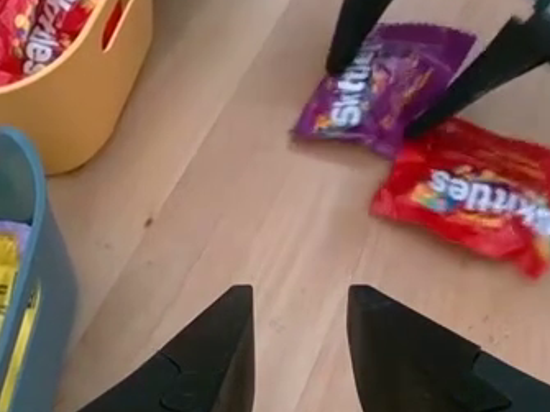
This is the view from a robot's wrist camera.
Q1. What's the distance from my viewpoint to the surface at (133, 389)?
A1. 63 millimetres

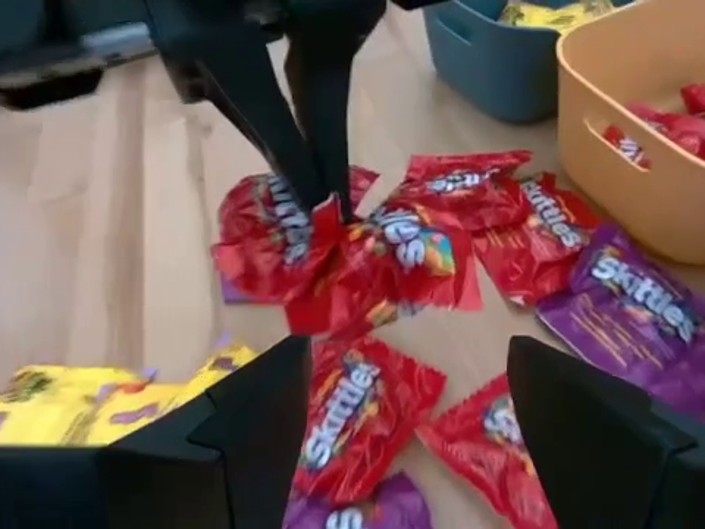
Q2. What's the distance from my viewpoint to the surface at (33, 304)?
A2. 314 millimetres

